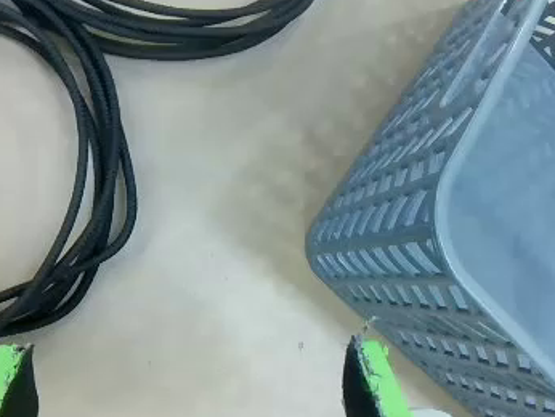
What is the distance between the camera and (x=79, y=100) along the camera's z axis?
9.29 inches

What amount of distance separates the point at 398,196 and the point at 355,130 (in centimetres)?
11.1

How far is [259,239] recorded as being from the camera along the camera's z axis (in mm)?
266

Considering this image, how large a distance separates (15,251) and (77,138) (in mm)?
57

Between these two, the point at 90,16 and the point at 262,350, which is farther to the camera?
the point at 262,350

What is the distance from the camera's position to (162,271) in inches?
9.86

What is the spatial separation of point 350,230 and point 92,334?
118 mm

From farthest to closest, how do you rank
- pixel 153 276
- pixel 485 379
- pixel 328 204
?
pixel 328 204
pixel 153 276
pixel 485 379

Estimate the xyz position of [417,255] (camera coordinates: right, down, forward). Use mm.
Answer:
(42, 14, 168)

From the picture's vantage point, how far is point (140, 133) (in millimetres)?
254

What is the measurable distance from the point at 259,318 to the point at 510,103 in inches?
7.43

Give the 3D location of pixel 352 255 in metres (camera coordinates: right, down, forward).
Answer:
(0.029, 0.018, 0.220)

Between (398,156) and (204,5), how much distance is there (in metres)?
0.129

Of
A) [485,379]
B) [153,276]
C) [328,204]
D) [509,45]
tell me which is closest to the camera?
[509,45]

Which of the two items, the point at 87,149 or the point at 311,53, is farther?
the point at 311,53

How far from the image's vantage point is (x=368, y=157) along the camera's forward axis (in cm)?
25.7

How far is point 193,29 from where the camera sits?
0.251m

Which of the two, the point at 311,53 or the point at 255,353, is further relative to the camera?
the point at 311,53

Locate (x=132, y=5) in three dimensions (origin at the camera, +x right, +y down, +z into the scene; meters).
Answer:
(-0.061, -0.087, 0.232)

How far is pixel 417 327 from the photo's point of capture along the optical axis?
0.748 feet

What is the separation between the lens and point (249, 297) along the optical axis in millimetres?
262

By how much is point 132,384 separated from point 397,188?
0.463 ft

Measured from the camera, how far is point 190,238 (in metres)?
0.256
